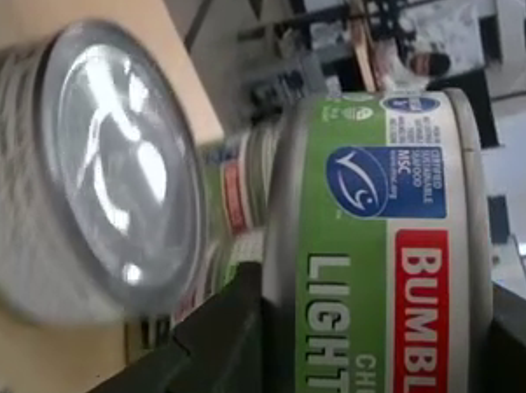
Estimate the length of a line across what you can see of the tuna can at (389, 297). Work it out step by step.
Physical size ~ 3.2 cm
Endpoints: (266, 299), (490, 296)
Size in the image = sqrt((490 - 266)**2 + (299 - 296)**2) = 224 px
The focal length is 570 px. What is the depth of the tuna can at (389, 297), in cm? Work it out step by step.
Distance = focal length * physical size / size in the image = 570 * 3.2 / 224 = 8.1 cm
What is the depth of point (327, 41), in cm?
352.5
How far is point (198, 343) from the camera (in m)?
0.073
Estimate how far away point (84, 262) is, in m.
0.153
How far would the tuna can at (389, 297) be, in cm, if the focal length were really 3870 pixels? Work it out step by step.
Distance = focal length * physical size / size in the image = 3870 * 3.2 / 224 = 55.3 cm
